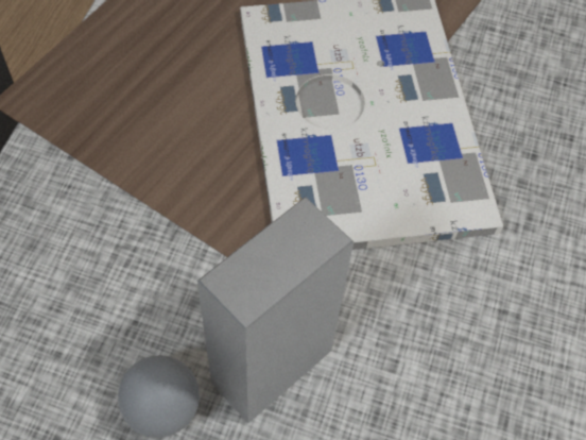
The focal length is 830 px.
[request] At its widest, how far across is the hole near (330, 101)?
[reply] 0.046 meters
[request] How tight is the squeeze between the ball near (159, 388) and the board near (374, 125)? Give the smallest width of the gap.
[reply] 0.093 meters
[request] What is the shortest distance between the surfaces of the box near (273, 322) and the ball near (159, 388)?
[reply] 0.009 meters
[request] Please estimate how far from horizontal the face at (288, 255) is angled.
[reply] 0°
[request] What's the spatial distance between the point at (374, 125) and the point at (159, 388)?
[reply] 0.228 meters
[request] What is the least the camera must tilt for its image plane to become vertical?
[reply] 59°
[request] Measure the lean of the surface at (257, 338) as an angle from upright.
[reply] 0°
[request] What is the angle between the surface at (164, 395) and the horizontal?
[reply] 23°
